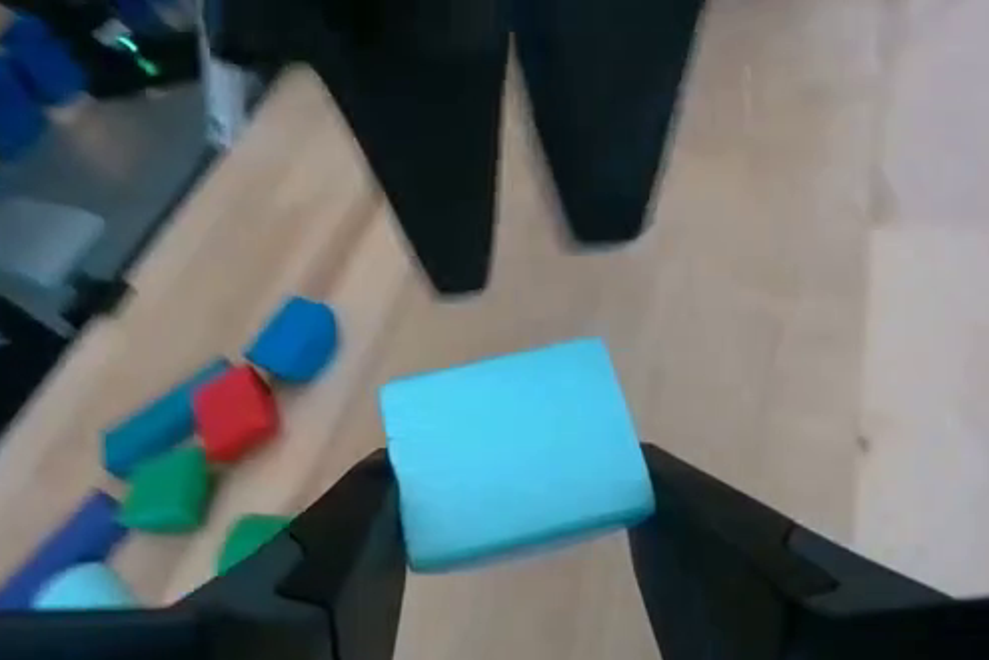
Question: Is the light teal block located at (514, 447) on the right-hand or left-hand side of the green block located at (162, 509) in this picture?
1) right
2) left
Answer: 1) right

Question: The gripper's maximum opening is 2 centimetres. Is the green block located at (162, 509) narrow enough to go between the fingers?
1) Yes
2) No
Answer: 2) No

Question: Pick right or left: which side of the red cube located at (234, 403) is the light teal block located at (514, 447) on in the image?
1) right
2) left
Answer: 1) right

